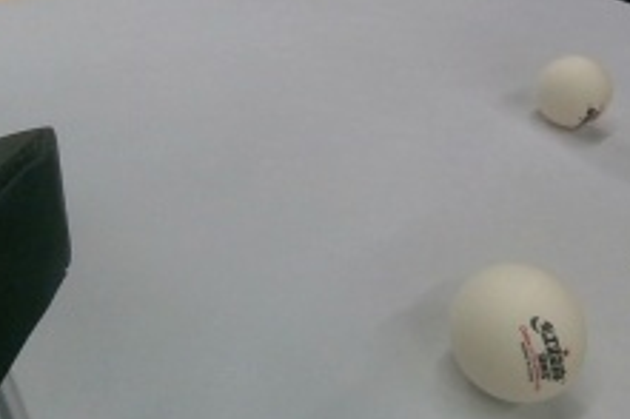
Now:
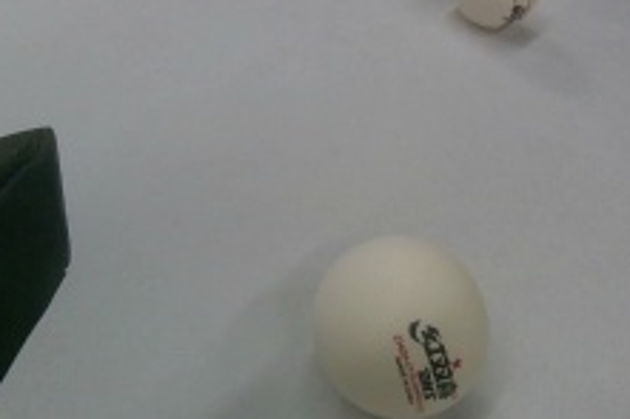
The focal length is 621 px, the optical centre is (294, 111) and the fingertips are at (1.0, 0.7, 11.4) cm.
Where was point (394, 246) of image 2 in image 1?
[514, 269]
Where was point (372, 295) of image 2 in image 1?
[499, 296]
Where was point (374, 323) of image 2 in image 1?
[503, 315]
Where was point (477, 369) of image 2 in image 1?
[577, 371]
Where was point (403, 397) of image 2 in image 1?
[525, 375]
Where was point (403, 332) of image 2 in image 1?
[526, 323]
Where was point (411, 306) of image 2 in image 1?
[531, 306]
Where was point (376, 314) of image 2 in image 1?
[503, 309]
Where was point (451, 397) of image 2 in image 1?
[561, 381]
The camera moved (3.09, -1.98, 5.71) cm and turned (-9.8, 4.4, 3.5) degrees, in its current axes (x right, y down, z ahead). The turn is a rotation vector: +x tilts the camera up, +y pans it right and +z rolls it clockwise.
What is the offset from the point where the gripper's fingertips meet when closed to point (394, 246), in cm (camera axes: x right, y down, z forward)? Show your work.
Same point in image 1: (514, 269)
Lens distortion: small
Corrected for the turn = (514, 269) rotated by (9.8, -4.4, -3.5) degrees = (462, 146)
Parallax in y = 146 − 246 = -100 px
Pixels from centre = 146 − 111 = 35 px
Depth = (focal length × move down − pixels from centre × move ahead) / parallax = (621 × (-1.98) − 35 × 5.71) / (-100) = (-1229.58 − 199.85) / (-100) = -1429.43 / (-100) = 14.3 cm
Right of the camera = (x − centre x) × depth / focal length = (394 − 294) × 14.3 / 621 = 2.3 cm
Down from the camera = (y − centre y) × depth / focal length = (246 − 111) × 14.3 / 621 = 3.1 cm
Offset = (right, down, depth) − fingertips = (2.3, 3.1, 14.3) − (1.0, 0.7, 11.4) = (1.3, 2.4, 2.9) cm
Between the fingers? no
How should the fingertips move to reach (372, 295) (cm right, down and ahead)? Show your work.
Same point in image 1: (499, 296)
Lens distortion: small
Corrected for the turn = (499, 296) rotated by (9.8, -4.4, -3.5) degrees = (449, 172)
Parallax in y = 172 − 295 = -123 px
Pixels from centre = 172 − 111 = 61 px
Depth = (focal length × move down − pixels from centre × move ahead) / parallax = (621 × (-1.98) − 61 × 5.71) / (-123) = (-1229.58 − 348.31) / (-123) = -1577.89 / (-123) = 12.8 cm
Right of the camera = (x − centre x) × depth / focal length = (372 − 294) × 12.8 / 621 = 1.6 cm
Down from the camera = (y − centre y) × depth / focal length = (295 − 111) × 12.8 / 621 = 3.8 cm
Offset = (right, down, depth) − fingertips = (1.6, 3.8, 12.8) − (1.0, 0.7, 11.4) = (0.6, 3.1, 1.4) cm
Between the fingers? no
